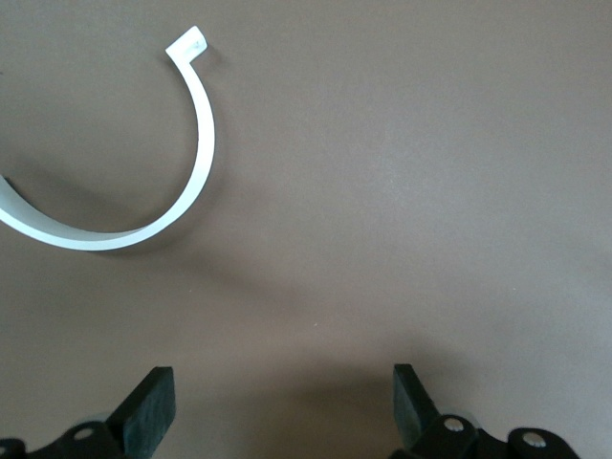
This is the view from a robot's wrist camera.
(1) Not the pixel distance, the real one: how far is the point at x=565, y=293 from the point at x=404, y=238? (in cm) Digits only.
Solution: 16.1
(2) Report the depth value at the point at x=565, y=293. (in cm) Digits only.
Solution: 32.7
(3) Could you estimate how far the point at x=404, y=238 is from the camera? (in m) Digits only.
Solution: 0.298
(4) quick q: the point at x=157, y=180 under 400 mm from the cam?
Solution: yes
